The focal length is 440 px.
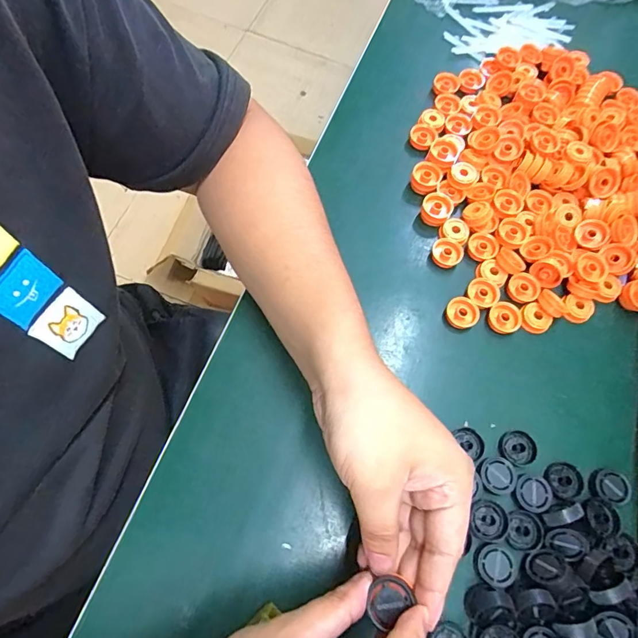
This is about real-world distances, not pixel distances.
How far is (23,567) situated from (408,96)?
51.3 centimetres

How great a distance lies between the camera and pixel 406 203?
0.411 metres

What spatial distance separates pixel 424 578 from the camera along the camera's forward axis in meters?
0.232

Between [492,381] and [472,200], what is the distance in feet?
0.526

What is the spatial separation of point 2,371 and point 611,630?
15.62 inches

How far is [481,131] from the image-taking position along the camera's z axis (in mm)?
406

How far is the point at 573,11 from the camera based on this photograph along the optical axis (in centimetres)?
50.3

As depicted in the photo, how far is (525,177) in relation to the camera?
400mm

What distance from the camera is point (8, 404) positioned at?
0.852 ft

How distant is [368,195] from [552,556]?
12.45 inches

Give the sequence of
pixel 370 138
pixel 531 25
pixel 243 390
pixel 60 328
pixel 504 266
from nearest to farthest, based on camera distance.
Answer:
1. pixel 60 328
2. pixel 243 390
3. pixel 504 266
4. pixel 370 138
5. pixel 531 25

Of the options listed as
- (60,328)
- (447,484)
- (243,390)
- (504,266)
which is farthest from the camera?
(504,266)

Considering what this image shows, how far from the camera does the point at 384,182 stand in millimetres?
414

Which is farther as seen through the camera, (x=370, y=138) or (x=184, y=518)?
(x=370, y=138)

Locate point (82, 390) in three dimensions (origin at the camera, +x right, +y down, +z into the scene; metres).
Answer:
(-0.166, 0.050, 0.307)

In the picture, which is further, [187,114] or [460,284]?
[460,284]

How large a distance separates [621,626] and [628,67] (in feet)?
1.918

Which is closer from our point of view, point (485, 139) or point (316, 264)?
point (316, 264)

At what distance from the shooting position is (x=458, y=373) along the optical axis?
0.345 metres

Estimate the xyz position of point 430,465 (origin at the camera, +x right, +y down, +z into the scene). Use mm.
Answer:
(58, 76, 228)

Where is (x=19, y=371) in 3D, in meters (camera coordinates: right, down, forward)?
(-0.178, 0.031, 0.261)

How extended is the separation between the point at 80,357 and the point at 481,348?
0.299 m

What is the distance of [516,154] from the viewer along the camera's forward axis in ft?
1.307
